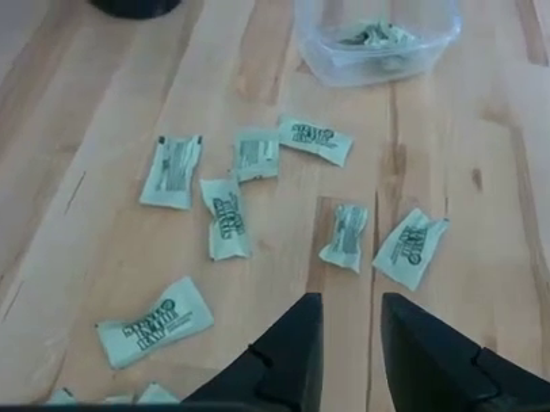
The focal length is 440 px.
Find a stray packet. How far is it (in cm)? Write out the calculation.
Position in the image: (408, 250)
Edge pixels: (391, 235), (432, 256)
Span in pixels = sqrt((432 - 391)^2 + (256 - 235)^2) = 46 px
Actual span ≈ 3.2 cm
Distance from the camera = focal length * actual span / span in pixels = 440 * 3.2 / 46 = 30.6 cm
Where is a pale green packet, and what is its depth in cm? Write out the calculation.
Position in the image: (167, 190)
Edge pixels: (151, 166), (192, 174)
Span in pixels = sqrt((192 - 151)^2 + (174 - 166)^2) = 42 px
Actual span ≈ 3.1 cm
Distance from the camera = focal length * actual span / span in pixels = 440 * 3.1 / 42 = 32.5 cm
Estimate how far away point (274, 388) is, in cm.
6.2
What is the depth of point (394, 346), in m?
0.093
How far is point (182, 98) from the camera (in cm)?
35.3
